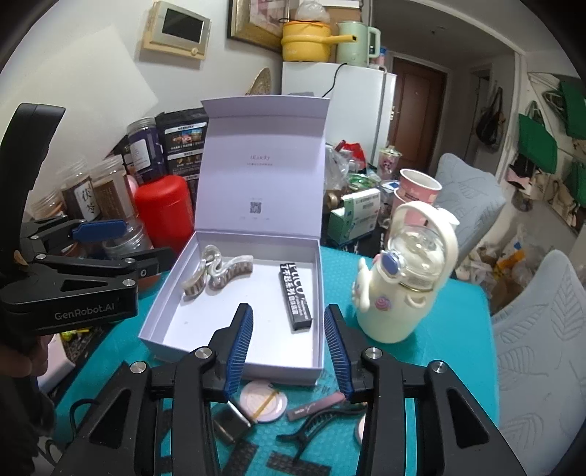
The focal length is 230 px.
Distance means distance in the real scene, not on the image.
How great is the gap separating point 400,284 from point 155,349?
298mm

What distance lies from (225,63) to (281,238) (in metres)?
0.680

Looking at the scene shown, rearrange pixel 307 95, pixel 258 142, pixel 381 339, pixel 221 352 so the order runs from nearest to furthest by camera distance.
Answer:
pixel 221 352 → pixel 381 339 → pixel 258 142 → pixel 307 95

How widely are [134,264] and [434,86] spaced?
4155 mm

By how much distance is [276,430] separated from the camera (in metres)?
0.193

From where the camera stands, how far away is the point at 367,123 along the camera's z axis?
82.6 centimetres

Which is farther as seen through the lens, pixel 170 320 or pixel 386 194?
pixel 386 194

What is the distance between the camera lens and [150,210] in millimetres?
303

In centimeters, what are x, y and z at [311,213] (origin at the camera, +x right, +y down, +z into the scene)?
(3.8, -6.0, 36.6)

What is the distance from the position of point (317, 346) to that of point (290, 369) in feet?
0.186

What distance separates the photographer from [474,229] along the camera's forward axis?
414mm

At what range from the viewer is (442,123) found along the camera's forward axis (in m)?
2.458

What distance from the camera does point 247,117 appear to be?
359 millimetres

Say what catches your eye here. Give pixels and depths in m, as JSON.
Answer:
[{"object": "black hair clip", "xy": [319, 425], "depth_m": 0.190}, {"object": "black stick-shaped box", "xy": [296, 297], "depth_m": 0.321}, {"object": "carton", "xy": [357, 218], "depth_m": 0.437}, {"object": "open white gift box", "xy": [190, 318], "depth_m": 0.302}, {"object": "red canister", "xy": [162, 212], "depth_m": 0.313}, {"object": "pink bar", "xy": [316, 404], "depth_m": 0.210}]

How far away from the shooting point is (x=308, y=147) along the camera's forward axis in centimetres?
35.9

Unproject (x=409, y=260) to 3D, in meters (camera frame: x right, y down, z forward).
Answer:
(0.125, 0.011, 0.210)

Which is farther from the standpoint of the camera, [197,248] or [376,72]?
[376,72]

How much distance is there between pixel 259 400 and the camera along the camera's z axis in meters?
0.213
